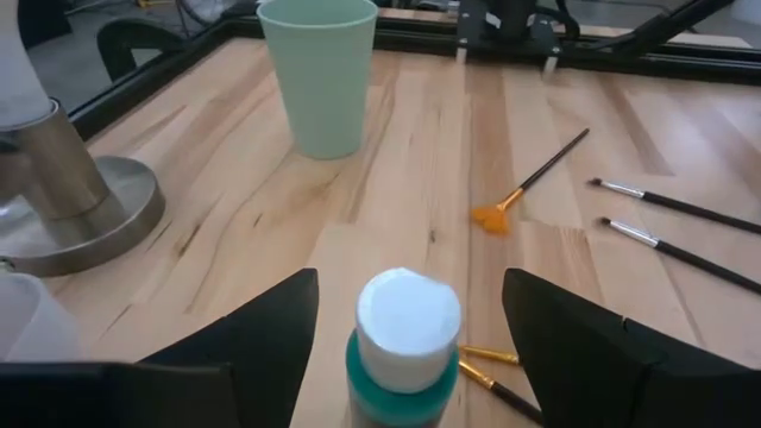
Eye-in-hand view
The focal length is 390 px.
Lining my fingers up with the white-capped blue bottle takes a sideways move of 0.2 inches to the left.
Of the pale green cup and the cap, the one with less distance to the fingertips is the cap.
